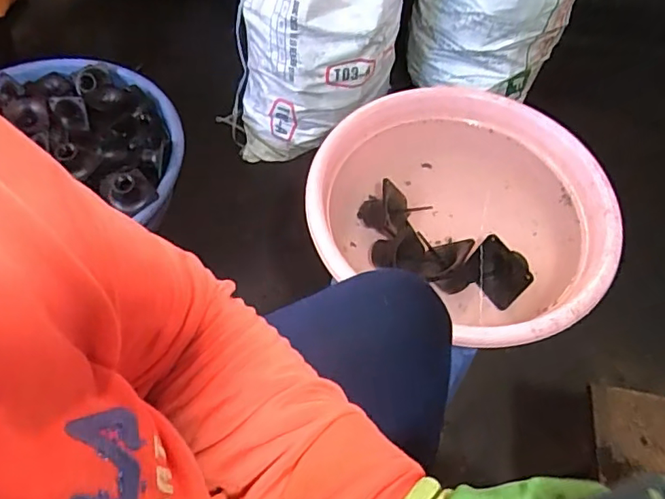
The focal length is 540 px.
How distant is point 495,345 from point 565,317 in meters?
0.091

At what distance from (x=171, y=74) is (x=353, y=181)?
3.359 ft

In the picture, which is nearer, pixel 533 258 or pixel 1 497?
pixel 1 497

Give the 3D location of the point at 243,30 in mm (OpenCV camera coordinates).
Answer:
(-226, -553, 1353)

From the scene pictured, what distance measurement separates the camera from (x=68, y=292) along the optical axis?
0.194m

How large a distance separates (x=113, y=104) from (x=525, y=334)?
107.3cm

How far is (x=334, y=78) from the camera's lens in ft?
4.307

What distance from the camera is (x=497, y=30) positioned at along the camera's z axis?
1324 millimetres

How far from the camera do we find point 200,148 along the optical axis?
162.5cm

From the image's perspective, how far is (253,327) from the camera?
0.333 m

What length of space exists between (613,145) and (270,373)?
1610 millimetres

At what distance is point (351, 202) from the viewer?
841mm

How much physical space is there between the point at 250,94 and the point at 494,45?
64.0 cm

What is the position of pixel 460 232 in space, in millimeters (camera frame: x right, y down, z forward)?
(211, -29, 882)

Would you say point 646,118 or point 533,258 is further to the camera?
point 646,118

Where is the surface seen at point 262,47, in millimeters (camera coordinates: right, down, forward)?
(-174, -500, 1326)

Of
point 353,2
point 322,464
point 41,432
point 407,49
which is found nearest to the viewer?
point 41,432

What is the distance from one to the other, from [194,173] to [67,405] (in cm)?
153.9

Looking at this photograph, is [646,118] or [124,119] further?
[646,118]

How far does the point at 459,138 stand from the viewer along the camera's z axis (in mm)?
895

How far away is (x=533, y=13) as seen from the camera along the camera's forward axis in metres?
1.281

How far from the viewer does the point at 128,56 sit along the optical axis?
5.447 ft

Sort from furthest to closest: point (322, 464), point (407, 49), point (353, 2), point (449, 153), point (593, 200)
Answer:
point (407, 49)
point (353, 2)
point (449, 153)
point (593, 200)
point (322, 464)
